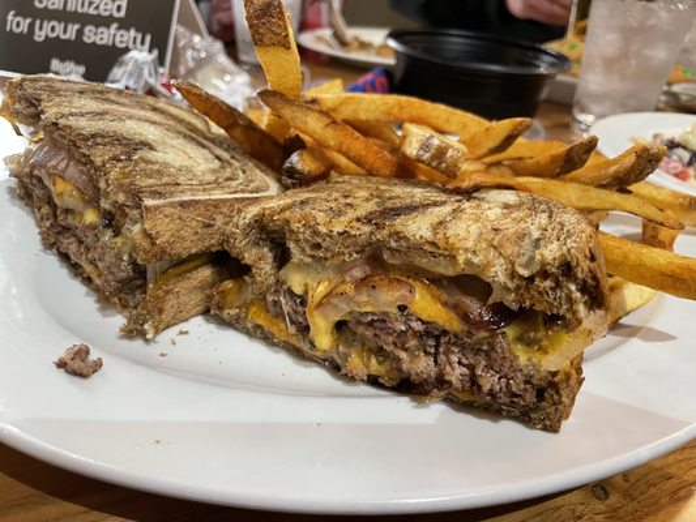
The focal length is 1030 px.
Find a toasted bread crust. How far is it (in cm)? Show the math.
Position in the image: (434, 239)
Opposite edges: (240, 215), (601, 260)
Apparent size = √((601 - 240)² + (260 - 215)²) = 364 px
True size ≈ 11.6 cm
Distance from the camera = focal length × true size / apparent size = 1030 × 11.6 / 364 = 32.8 cm
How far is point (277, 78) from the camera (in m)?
0.384
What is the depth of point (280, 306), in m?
0.350
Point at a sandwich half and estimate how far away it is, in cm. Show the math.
Position in the image: (425, 290)
Opposite edges: (229, 251), (605, 325)
Apparent size = √((605 - 229)² + (325 - 251)²) = 383 px
True size ≈ 12.3 cm
Distance from the camera = focal length × true size / apparent size = 1030 × 12.3 / 383 = 33.1 cm
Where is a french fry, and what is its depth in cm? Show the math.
Position in the image: (571, 195)
Opposite edges: (448, 184), (680, 223)
Apparent size = √((680 - 448)² + (223 - 184)²) = 235 px
True size ≈ 8.4 cm
Distance from the camera = focal length × true size / apparent size = 1030 × 8.4 / 235 = 36.8 cm
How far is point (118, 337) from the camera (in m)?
0.345
